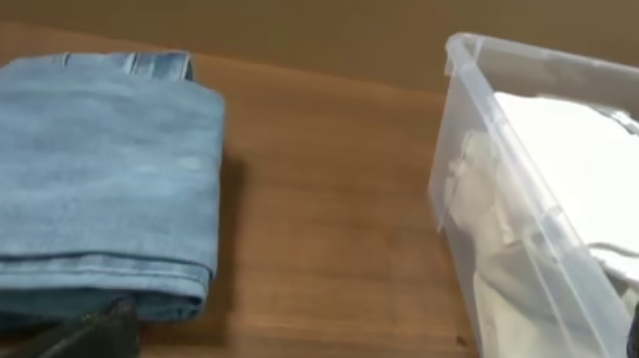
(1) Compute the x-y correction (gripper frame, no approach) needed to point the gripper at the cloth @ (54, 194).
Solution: 187 millimeters left, then 78 millimeters down
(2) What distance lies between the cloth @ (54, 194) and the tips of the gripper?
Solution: 264 millimeters
